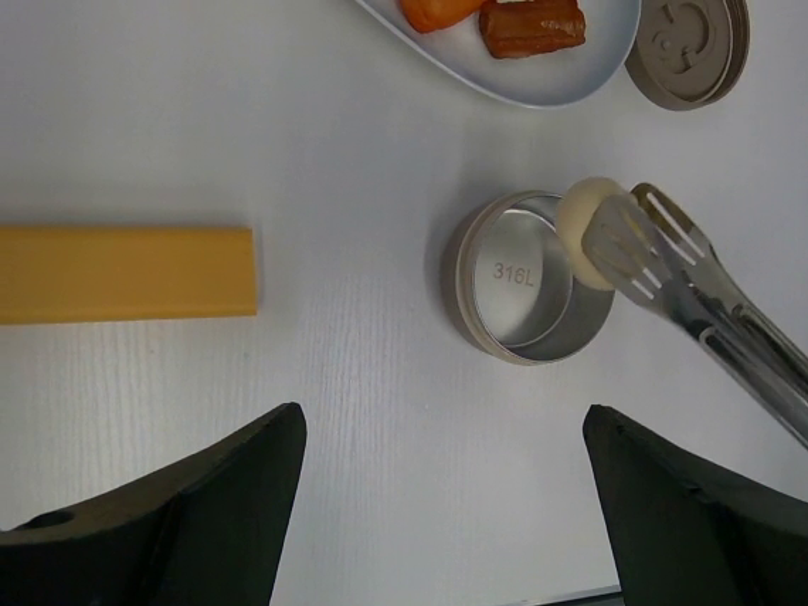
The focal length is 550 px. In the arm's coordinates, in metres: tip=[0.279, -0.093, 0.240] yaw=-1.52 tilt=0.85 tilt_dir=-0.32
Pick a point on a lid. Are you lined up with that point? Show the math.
Lid: pixel (688, 50)
Where the gripper would land if it went straight down: (317, 343)
Error right in the picture ≈ 0.290 m
Error up in the picture ≈ 0.231 m
Picture right, in the arm's axes = (cos(yaw), sin(yaw)) = (cos(-1.52), sin(-1.52)) = (0.051, -0.999)
Picture up, in the arm's axes = (-sin(yaw), cos(yaw)) = (0.999, 0.051)
Move = error right × picture right + error up × picture up = 0.290 × (0.051, -0.999) + 0.231 × (0.999, 0.051) = (0.246, -0.278) m
Target = tip + move = (0.279, -0.093) + (0.246, -0.278) = (0.525, -0.371) m
Distance to move = √(0.246² + (-0.278)²) = 0.371 m
Lined up (within 0.02 m)? 0.371 ≥ 0.02, so no
